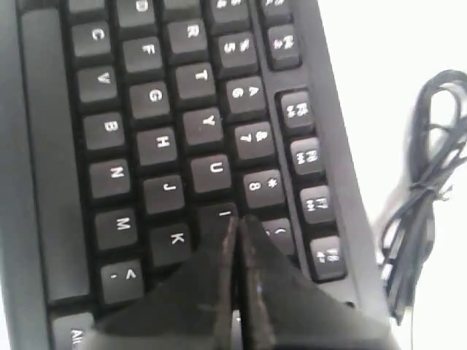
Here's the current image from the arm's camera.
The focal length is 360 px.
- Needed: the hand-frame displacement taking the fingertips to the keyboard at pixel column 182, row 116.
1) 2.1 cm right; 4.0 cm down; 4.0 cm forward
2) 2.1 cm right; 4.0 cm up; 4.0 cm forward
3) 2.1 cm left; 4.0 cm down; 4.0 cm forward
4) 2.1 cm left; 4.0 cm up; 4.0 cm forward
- 4
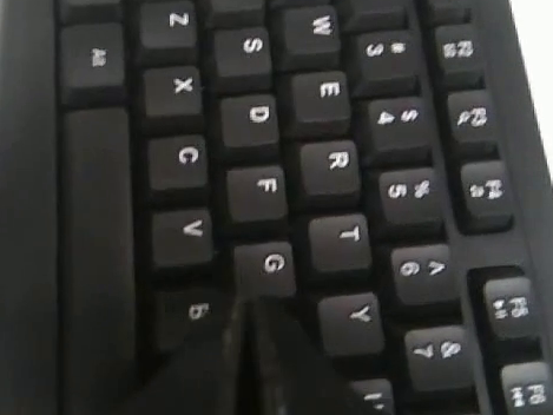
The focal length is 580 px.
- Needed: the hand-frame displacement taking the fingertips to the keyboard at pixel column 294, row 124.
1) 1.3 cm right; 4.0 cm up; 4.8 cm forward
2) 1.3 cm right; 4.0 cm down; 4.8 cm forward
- 1
